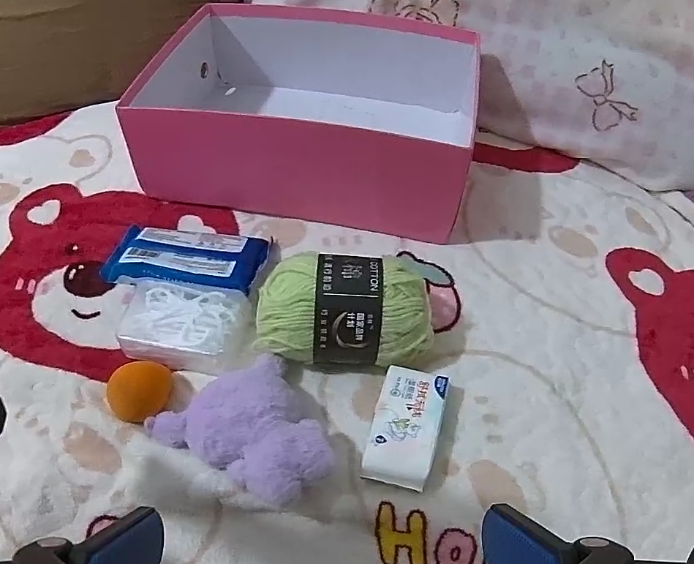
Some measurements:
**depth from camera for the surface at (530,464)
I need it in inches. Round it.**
The surface at (530,464) sits about 13 inches away.

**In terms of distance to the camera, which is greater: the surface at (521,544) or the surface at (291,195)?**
I'd go with the surface at (291,195).

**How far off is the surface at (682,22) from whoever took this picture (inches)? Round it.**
18 inches.

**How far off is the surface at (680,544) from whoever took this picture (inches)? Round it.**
I'd estimate 12 inches.

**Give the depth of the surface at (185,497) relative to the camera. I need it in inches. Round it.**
It's about 12 inches away.

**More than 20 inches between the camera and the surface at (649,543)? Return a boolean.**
false

